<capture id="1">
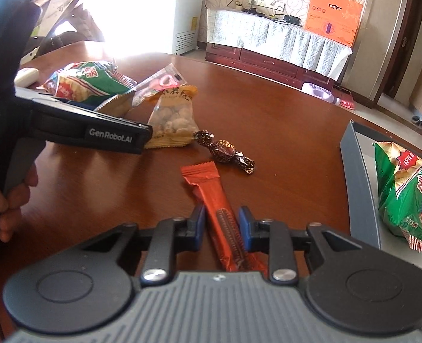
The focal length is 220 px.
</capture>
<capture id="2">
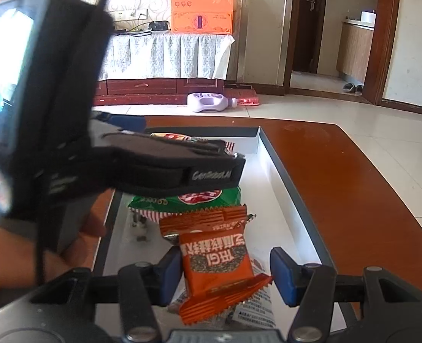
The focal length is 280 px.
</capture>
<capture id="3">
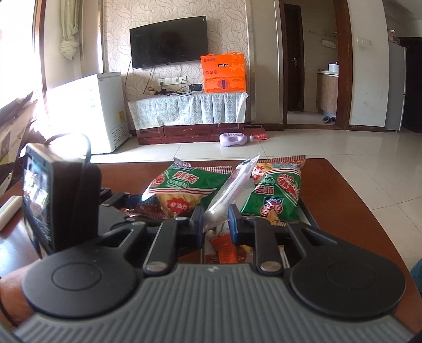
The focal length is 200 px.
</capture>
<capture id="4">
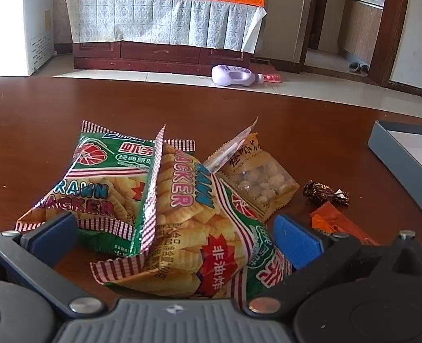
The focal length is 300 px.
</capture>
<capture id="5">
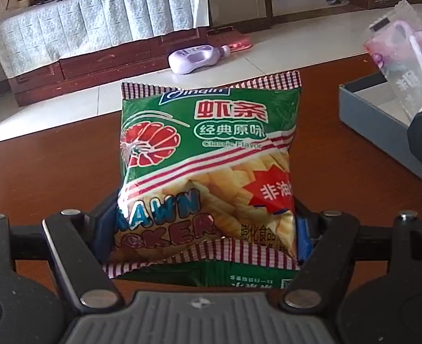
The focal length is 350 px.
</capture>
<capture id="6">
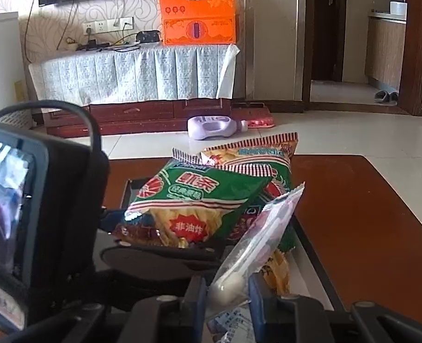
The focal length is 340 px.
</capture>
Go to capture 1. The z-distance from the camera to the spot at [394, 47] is 54.4 in.
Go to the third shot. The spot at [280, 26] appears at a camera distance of 75.9 in.
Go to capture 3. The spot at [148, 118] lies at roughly 85.8 in from the camera.
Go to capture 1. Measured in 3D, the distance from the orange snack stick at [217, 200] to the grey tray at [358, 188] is 6.3 in.
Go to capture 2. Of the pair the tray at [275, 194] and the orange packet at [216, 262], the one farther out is the tray.
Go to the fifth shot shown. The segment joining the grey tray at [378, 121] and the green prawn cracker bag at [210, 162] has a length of 10.1 in.
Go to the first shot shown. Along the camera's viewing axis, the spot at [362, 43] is 61.3 in out.
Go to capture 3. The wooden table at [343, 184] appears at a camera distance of 17.1 in.
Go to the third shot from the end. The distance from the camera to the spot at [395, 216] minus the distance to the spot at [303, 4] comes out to -73.9 in.
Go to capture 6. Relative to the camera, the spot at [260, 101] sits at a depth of 101.0 in.
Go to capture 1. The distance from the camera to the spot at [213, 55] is 79.6 in.
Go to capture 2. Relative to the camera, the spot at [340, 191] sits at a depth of 14.0 in.
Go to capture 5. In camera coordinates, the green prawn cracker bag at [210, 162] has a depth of 4.9 in.
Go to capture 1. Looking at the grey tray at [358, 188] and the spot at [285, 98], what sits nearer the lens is the grey tray at [358, 188].
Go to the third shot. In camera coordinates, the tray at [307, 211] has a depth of 12.0 in.
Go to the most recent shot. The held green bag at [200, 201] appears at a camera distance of 11.3 in.
